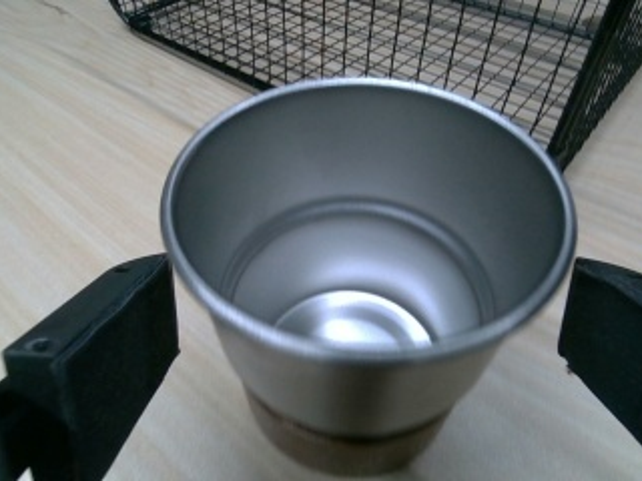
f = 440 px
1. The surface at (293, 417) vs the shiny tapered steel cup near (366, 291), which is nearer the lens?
the surface at (293, 417)
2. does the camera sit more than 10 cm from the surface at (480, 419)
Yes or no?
yes
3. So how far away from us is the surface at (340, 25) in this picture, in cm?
32.9 cm
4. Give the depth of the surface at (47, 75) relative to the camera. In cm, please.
28.4 cm
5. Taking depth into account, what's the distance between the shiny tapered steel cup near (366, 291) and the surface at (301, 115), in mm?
69 mm
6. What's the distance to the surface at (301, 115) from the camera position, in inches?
4.5 in
